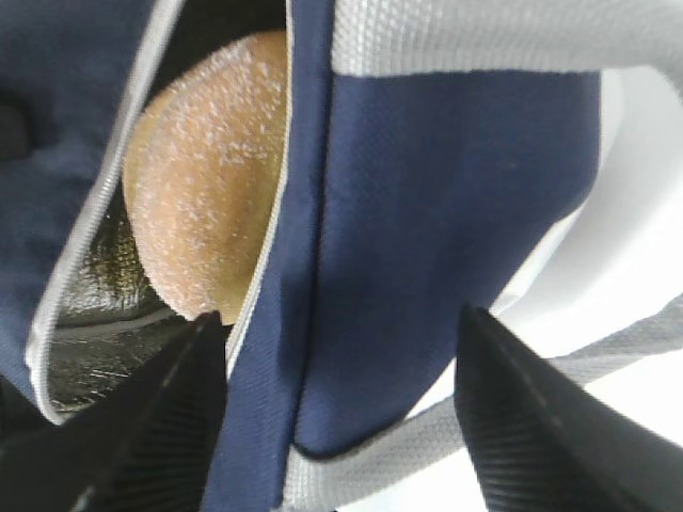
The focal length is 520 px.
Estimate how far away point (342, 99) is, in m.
0.097
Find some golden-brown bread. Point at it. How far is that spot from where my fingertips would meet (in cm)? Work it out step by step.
Where the fingertips would meet: at (338, 346), depth ≈ 12.1 cm
Golden-brown bread: at (205, 148), depth ≈ 15.0 cm
Ahead = object depth − fingertip depth = 15.0 − 12.1 = 2.9 cm
Right of the fingertips ≈ -3.8 cm
Down from the fingertips ≈ -5.1 cm
Distance = √(ahead² + right² + down²) = √(2.9² + (-3.8)² + (-5.1)²) = 7.0 cm
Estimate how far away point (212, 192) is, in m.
0.152
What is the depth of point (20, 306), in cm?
17.6
